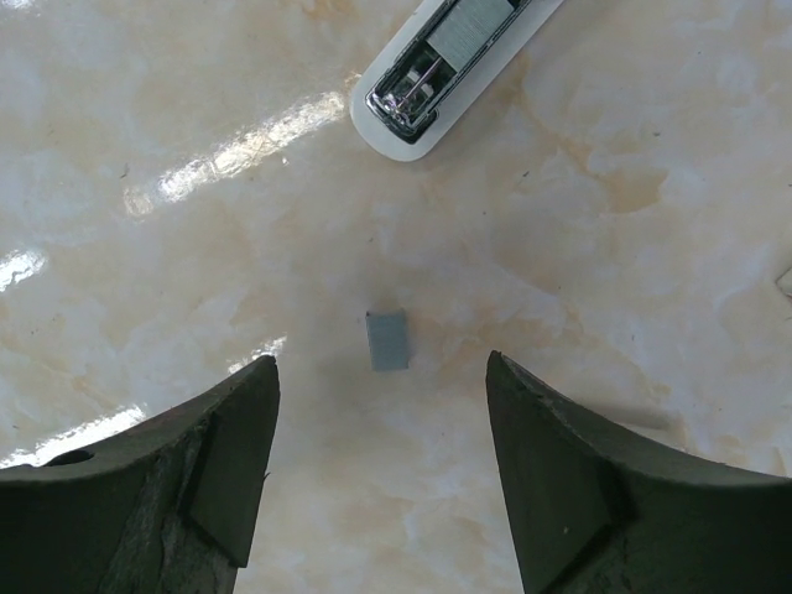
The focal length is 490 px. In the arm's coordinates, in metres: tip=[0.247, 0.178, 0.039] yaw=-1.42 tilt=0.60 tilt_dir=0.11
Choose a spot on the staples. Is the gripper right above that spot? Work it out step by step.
Staples: pixel (387, 340)
Going straight down, the gripper lands at: (382, 337)
Gap right in the image ≈ 0.002 m
Gap up in the image ≈ -0.001 m
Image right, in the arm's axes = (cos(yaw), sin(yaw)) = (cos(-1.42), sin(-1.42)) = (0.150, -0.989)
Image up, in the arm's axes = (-sin(yaw), cos(yaw)) = (0.989, 0.150)
Move = gap right × image right + gap up × image up = 0.002 × (0.150, -0.989) + (-0.001) × (0.989, 0.150) = (-0.001, -0.002) m
New position = tip + move = (0.247, 0.178) + (-0.001, -0.002) = (0.246, 0.176) m
Distance to move = √((-0.001)² + (-0.002)²) = 0.002 m
Lined up (within 0.02 m)? 0.002 < 0.02, so yes
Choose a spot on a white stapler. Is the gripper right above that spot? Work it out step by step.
White stapler: pixel (452, 57)
Going straight down, the gripper lands at: (382, 337)
Gap right in the image ≈ 0.017 m
Gap up in the image ≈ 0.087 m
Image right, in the arm's axes = (cos(yaw), sin(yaw)) = (cos(-1.42), sin(-1.42)) = (0.150, -0.989)
Image up, in the arm's axes = (-sin(yaw), cos(yaw)) = (0.989, 0.150)
Move = gap right × image right + gap up × image up = 0.017 × (0.150, -0.989) + 0.087 × (0.989, 0.150) = (0.089, -0.004) m
New position = tip + move = (0.247, 0.178) + (0.089, -0.004) = (0.336, 0.174) m
Distance to move = √(0.089² + (-0.004)²) = 0.089 m
Lined up (within 0.02 m)? 0.089 ≥ 0.02, so no
